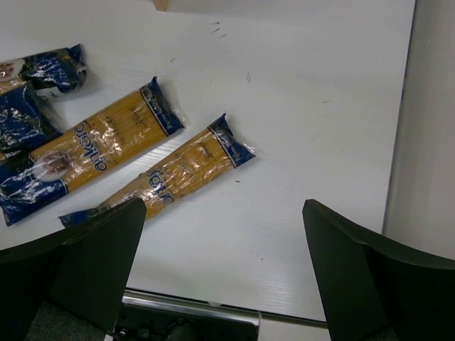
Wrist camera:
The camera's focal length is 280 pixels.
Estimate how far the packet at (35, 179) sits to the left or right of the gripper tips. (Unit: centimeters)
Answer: left 27.4 centimeters
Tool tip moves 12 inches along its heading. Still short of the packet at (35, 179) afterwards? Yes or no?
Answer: no
